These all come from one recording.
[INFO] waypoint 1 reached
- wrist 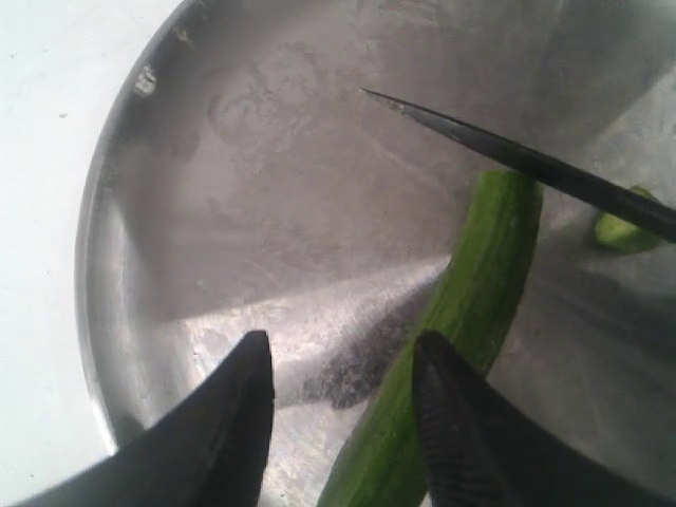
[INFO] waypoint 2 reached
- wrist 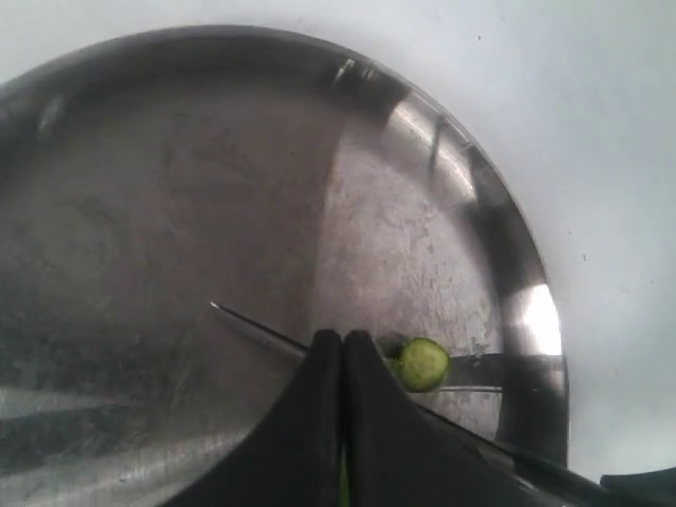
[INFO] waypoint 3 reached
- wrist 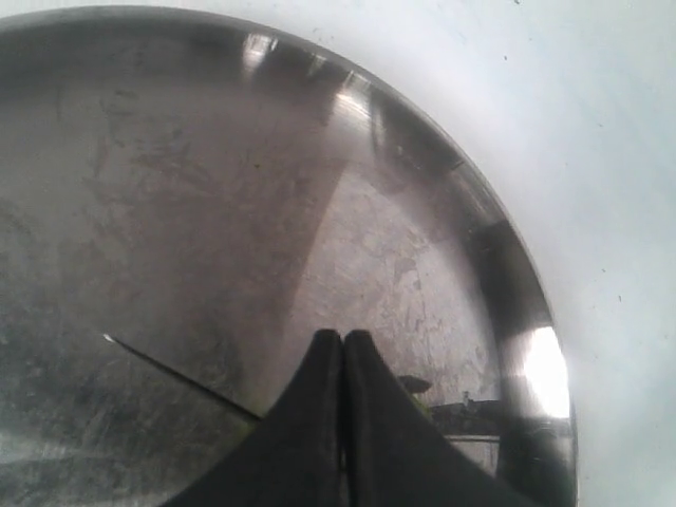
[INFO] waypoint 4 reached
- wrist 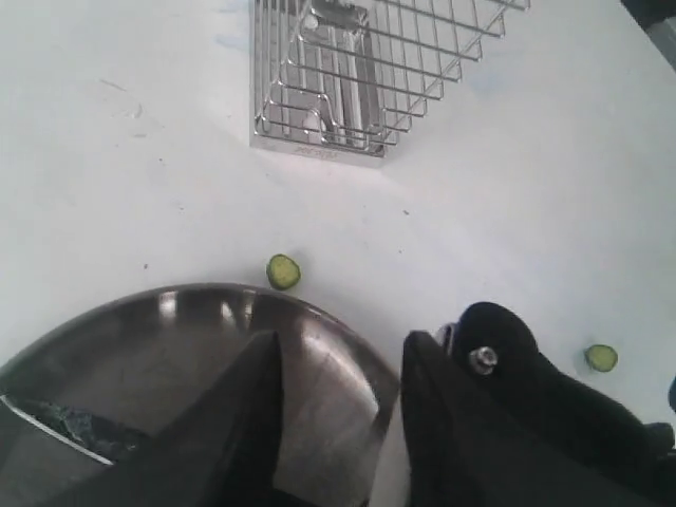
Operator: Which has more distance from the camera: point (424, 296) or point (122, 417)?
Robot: point (424, 296)
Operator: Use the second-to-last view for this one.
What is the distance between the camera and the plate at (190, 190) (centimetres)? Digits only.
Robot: 15.0
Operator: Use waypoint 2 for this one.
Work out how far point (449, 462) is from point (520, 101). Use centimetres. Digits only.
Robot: 22.3
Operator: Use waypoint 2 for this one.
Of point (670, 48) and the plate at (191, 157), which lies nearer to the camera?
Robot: plate at (191, 157)
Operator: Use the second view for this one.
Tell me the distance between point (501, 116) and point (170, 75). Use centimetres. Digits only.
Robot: 15.6
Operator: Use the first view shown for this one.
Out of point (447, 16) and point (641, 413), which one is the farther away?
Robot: point (447, 16)
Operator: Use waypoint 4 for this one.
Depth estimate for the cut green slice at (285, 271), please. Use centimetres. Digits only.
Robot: 31.5
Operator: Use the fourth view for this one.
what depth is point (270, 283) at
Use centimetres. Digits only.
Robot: 31.6
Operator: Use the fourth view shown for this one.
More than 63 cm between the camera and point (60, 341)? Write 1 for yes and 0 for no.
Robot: 0
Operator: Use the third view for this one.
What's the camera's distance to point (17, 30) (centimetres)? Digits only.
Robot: 13.5
